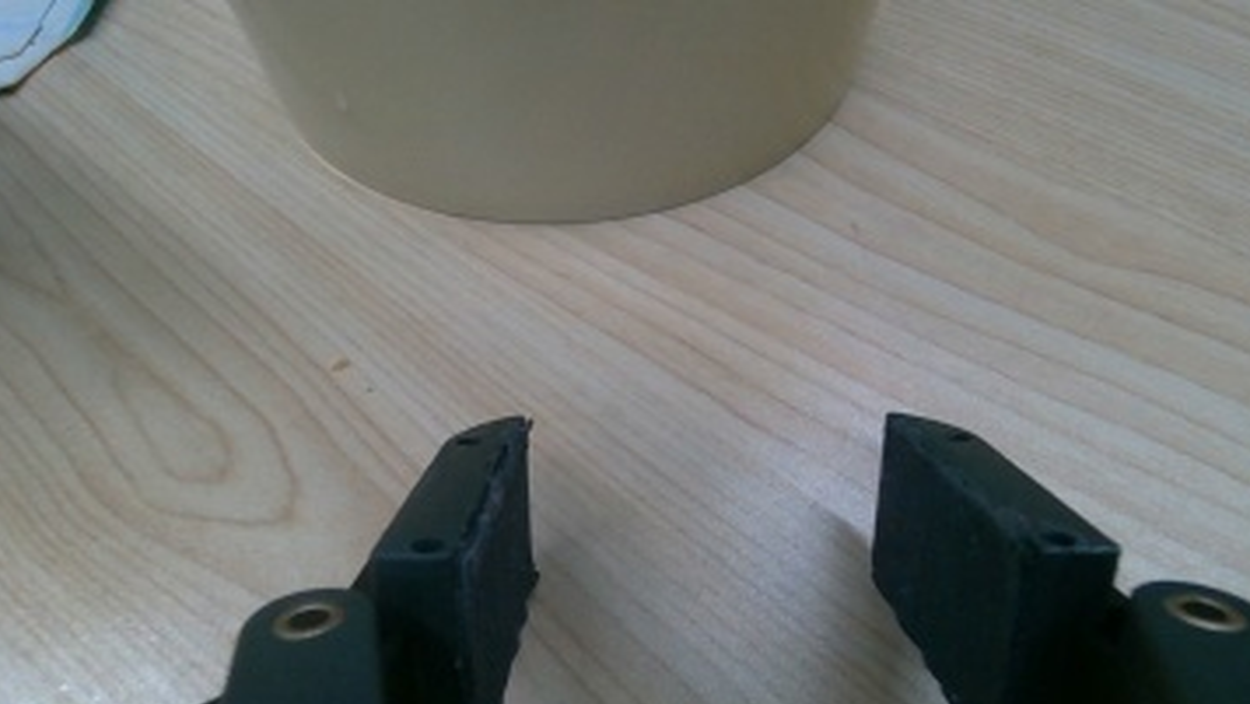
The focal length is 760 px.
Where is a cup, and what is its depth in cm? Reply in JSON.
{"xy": [502, 110], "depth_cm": 12.2}
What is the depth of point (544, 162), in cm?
13.1
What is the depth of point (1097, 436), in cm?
12.0
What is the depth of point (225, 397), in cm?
12.5
